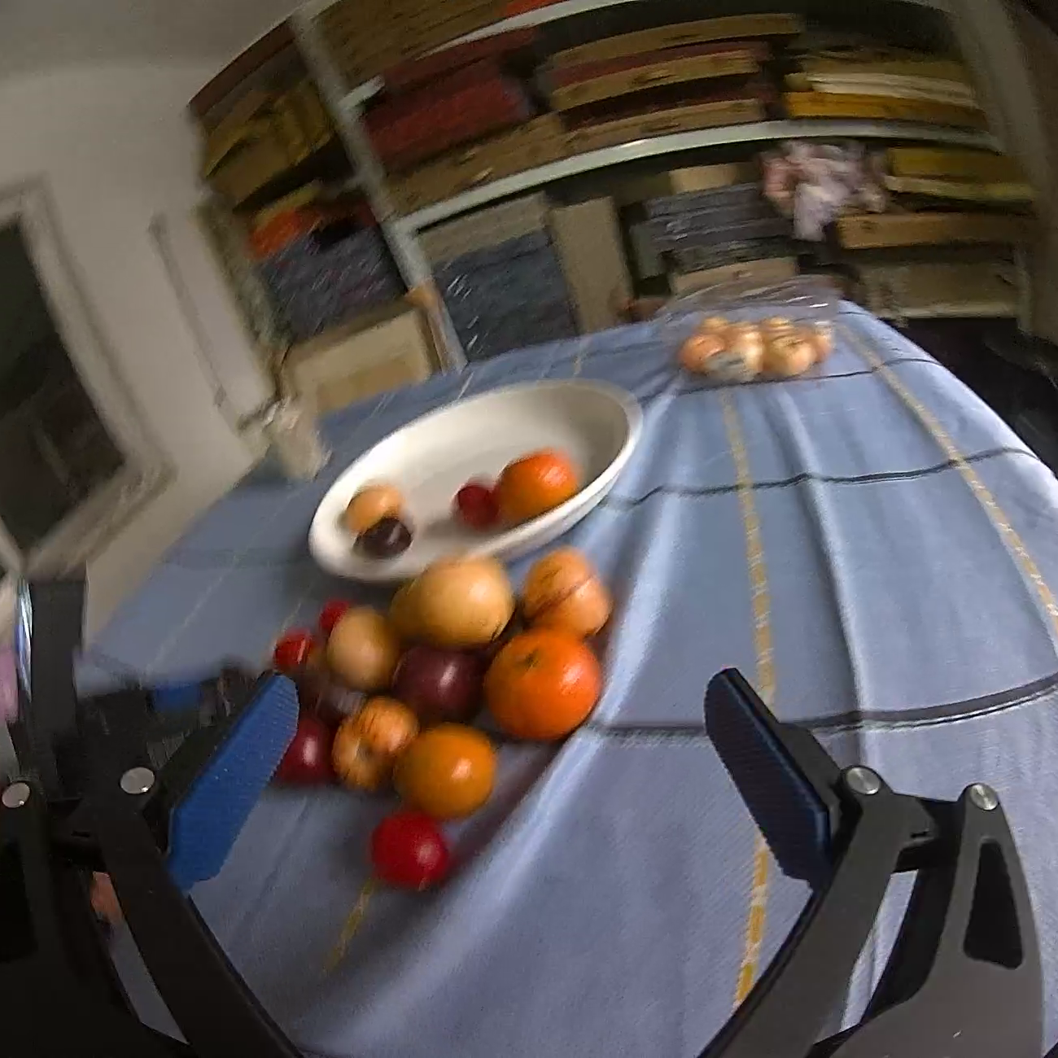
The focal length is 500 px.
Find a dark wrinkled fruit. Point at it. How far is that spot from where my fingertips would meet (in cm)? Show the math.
Where the fingertips would meet: pixel (503, 673), depth ~ 12.9 cm
Dark wrinkled fruit: pixel (386, 538), depth ~ 32.8 cm
Forward = object depth - fingertip depth = 32.8 - 12.9 = 19.9 cm
Right of the fingertips ~ -7.6 cm
Down from the fingertips ~ -3.5 cm
Distance = sqrt(forward**2 + right**2 + down**2) = sqrt(19.9**2 + (-7.6)**2 + (-3.5)**2) = 21.6 cm
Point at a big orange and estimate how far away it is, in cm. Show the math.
Pixel: (545, 681)
Edges: (501, 726), (583, 644)
Size in the image = sqrt((583 - 501)**2 + (726 - 644)**2) = 116 px
True size ~ 4.7 cm
Distance = focal length * true size / size in the image = 500 * 4.7 / 116 = 20.3 cm
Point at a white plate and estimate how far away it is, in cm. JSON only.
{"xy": [459, 442], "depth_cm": 46.0}
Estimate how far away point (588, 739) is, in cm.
19.0
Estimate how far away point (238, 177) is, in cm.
125.2
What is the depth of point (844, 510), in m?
0.23
